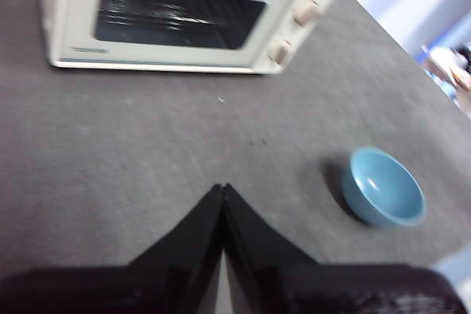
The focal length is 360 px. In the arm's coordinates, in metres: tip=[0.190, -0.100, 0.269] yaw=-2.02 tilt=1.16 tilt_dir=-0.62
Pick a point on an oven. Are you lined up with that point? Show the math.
Oven: at (176, 16)
Going straight down, the gripper lands: below the picture
Error right in the picture ≈ -0.010 m
Error up in the picture ≈ 0.354 m
Picture right, in the arm's axes = (cos(yaw), sin(yaw)) = (cos(-2.02), sin(-2.02)) = (-0.434, -0.901)
Picture up, in the arm's axes = (-sin(yaw), cos(yaw)) = (0.901, -0.434)
Move = error right * picture right + error up * picture up = -0.010 * (-0.434, -0.901) + 0.354 * (0.901, -0.434) = (0.323, -0.145) m
New position = tip + move = (0.190, -0.100) + (0.323, -0.145) = (0.513, -0.245) m
Distance to move = sqrt(0.323^2 + (-0.145)^2) = 0.354 m
Lined up (within 0.02 m)? 0.354 >= 0.02, so no
